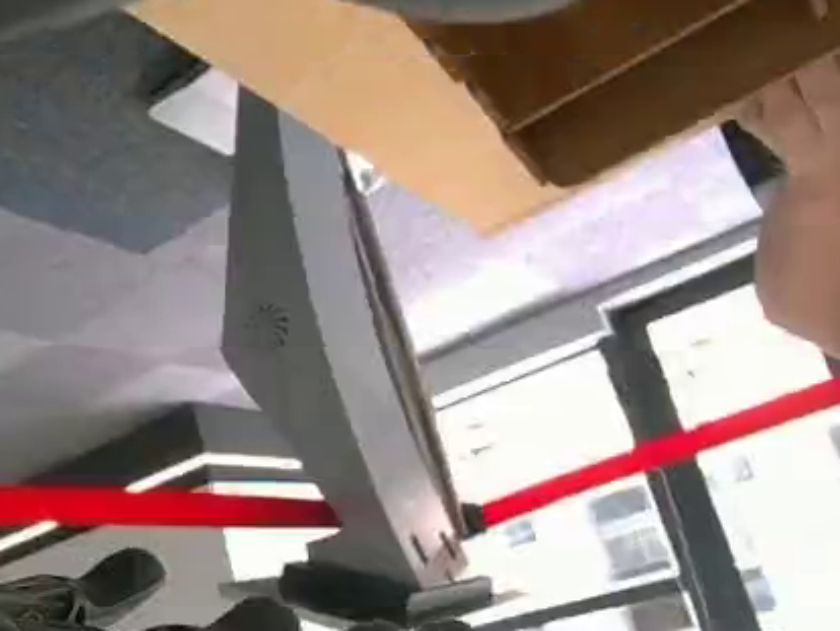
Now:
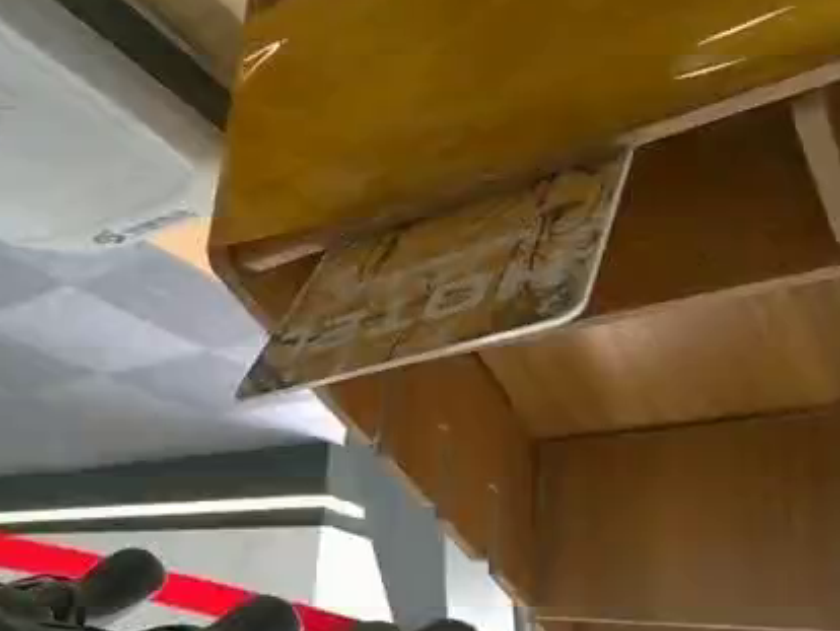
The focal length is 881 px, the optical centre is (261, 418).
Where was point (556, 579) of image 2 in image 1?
[513, 97]
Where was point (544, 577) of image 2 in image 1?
[503, 100]
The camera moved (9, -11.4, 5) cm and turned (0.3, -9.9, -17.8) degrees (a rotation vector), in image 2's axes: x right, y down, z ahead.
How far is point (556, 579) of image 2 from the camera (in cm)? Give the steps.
Same point in image 1: (513, 97)
Lens distortion: small
Without the rotation = (513, 97) rotated by (-0.3, 9.9, 17.8) degrees = (780, 201)
Disparity in y = 201 - 579 = -378 px
Pixels from centre = 201 - 418 = -217 px
Depth = (focal length * move down - pixels from centre * move ahead) / disparity = (881 * (-11.4) - (-217) * 5) / (-378) = (-10043.4 - (-1085)) / (-378) = -8958.4 / (-378) = 23.7 cm
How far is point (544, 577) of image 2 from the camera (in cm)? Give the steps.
Same point in image 1: (503, 100)
Lens distortion: small
Without the rotation = (503, 100) rotated by (-0.3, 9.9, 17.8) degrees = (768, 202)
Disparity in y = 202 - 577 = -375 px
Pixels from centre = 202 - 418 = -216 px
Depth = (focal length * move down - pixels from centre * move ahead) / disparity = (881 * (-11.4) - (-216) * 5) / (-375) = (-10043.4 - (-1080)) / (-375) = -8963.4 / (-375) = 23.9 cm
